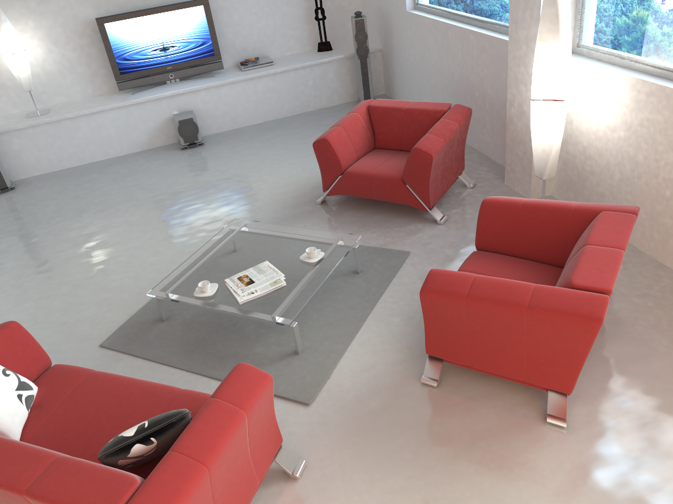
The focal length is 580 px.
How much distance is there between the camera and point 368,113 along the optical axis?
5543mm

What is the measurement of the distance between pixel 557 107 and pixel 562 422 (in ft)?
7.33

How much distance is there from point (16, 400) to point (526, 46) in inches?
165

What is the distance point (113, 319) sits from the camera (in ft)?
14.3

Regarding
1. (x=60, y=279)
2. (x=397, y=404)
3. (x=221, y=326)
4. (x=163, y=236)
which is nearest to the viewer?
(x=397, y=404)

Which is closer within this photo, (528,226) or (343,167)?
(528,226)

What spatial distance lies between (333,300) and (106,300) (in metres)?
1.84

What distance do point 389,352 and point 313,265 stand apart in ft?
2.79

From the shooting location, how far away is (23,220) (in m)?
6.09

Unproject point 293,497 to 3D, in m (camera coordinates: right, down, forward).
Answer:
(-0.21, 1.21, 2.87)

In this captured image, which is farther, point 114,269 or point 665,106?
point 114,269

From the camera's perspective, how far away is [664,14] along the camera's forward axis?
144 inches

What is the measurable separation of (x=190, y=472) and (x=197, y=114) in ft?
19.6

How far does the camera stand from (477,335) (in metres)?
3.13

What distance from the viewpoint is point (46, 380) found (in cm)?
325

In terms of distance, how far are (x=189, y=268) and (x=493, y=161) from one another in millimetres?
3249

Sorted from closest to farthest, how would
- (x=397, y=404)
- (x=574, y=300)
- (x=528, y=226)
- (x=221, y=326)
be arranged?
1. (x=574, y=300)
2. (x=397, y=404)
3. (x=528, y=226)
4. (x=221, y=326)

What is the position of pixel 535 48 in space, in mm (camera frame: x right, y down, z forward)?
(1510, -1550, 4426)

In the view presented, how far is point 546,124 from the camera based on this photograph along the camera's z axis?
421cm

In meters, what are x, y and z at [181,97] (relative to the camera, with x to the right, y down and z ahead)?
(-1.95, -1.94, 7.29)

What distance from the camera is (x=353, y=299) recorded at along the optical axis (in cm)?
417

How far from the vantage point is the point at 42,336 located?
14.0ft
